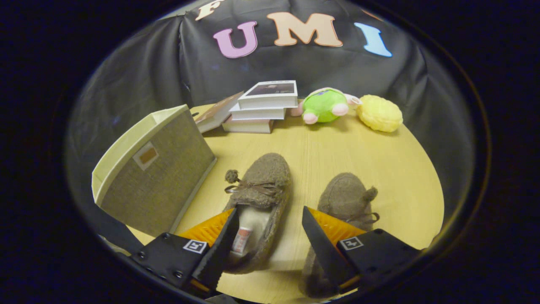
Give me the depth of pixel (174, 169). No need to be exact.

approx. 21 cm

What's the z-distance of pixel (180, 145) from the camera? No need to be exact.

approx. 22 cm

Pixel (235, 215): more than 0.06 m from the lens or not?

yes

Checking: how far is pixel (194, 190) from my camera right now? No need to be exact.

approx. 27 cm

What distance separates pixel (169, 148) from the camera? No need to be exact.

approx. 19 cm

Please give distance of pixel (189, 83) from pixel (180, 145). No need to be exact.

approx. 90 cm

